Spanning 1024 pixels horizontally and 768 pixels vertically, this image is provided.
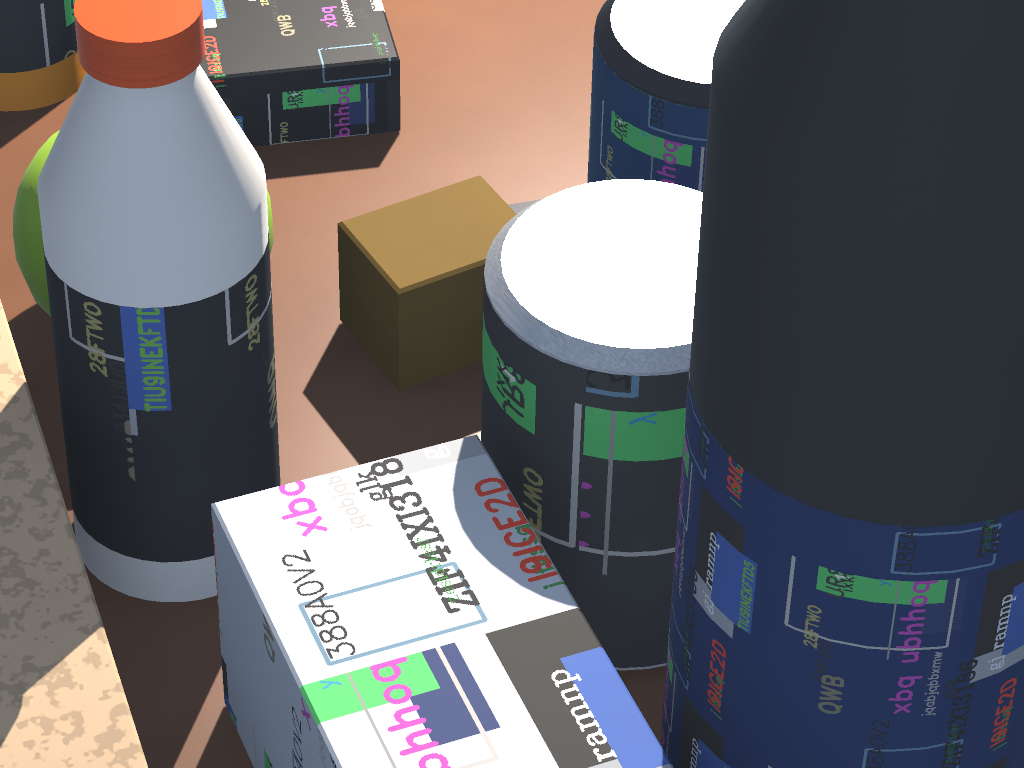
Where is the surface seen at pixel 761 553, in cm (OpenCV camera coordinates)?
(5.1, 3.5, 60.9)

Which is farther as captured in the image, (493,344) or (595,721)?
(493,344)

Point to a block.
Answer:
(420, 279)

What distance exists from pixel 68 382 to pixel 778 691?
8.56 inches

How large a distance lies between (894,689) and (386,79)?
368 millimetres

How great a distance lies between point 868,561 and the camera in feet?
1.956

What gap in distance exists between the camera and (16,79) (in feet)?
3.088

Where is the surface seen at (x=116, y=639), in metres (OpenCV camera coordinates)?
(-0.104, 0.067, 0.775)

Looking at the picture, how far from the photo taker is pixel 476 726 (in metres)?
0.658

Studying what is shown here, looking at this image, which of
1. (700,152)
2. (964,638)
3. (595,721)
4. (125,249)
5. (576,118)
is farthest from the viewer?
(576,118)

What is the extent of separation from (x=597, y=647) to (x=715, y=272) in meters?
0.125

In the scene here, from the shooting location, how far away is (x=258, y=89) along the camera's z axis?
92.2 centimetres

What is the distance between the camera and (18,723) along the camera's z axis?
2.188ft

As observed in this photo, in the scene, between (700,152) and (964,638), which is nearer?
(964,638)

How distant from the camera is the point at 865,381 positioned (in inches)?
22.30

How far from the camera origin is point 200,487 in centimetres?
76.0

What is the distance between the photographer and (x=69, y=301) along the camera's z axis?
28.63 inches

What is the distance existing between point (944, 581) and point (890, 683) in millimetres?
31
